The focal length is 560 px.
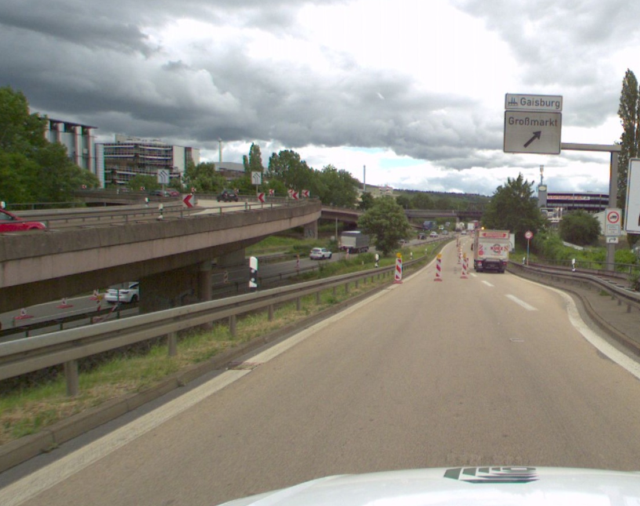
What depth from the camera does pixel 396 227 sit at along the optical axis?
68.5m

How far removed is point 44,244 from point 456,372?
1330 centimetres

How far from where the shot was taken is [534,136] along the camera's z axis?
2506 cm

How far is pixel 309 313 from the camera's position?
13832 millimetres

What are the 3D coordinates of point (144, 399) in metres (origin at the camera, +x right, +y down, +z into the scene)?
(-1.67, 1.49, 6.54)

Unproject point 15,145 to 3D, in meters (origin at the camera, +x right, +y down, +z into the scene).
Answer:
(-34.11, -12.69, 80.24)

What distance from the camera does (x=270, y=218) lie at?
101ft

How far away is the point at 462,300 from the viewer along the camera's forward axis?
17788mm

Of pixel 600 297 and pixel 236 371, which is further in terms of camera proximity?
pixel 600 297

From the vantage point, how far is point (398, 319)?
13323mm

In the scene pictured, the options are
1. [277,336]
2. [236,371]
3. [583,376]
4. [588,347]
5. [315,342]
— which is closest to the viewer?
[583,376]

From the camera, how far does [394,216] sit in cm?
6874

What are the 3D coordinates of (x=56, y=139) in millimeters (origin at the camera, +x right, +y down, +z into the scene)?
(-32099, -14446, 85872)

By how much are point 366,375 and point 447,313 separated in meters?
7.26

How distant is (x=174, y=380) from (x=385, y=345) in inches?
138

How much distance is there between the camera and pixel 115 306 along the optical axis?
128 feet

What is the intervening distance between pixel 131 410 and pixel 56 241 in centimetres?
1222

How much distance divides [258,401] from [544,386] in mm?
3141

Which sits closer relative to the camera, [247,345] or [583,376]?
[583,376]

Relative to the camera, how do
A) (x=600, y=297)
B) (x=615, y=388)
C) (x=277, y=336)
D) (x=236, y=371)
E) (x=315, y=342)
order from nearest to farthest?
(x=615, y=388)
(x=236, y=371)
(x=315, y=342)
(x=277, y=336)
(x=600, y=297)

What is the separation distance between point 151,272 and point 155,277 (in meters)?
5.88

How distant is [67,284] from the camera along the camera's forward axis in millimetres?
23950

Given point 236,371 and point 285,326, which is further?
point 285,326
